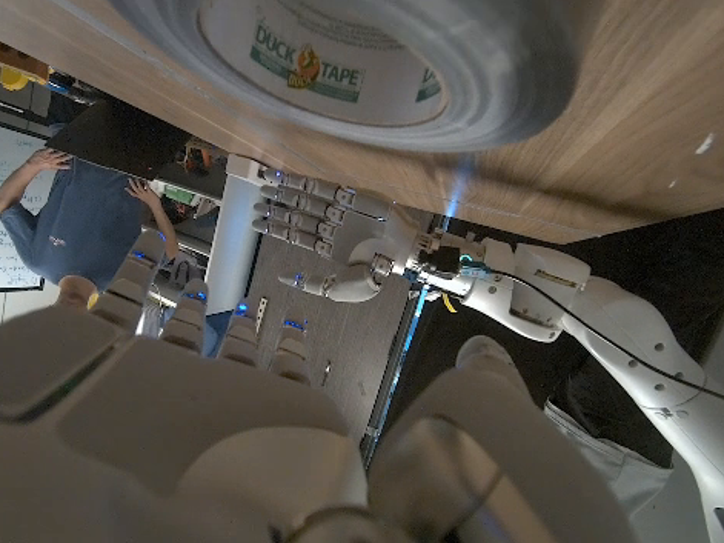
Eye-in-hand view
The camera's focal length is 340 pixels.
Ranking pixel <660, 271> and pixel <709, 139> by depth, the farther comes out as pixel <660, 271>.
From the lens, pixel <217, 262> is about 162.0 centimetres away.
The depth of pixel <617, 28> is 14.2 centimetres.
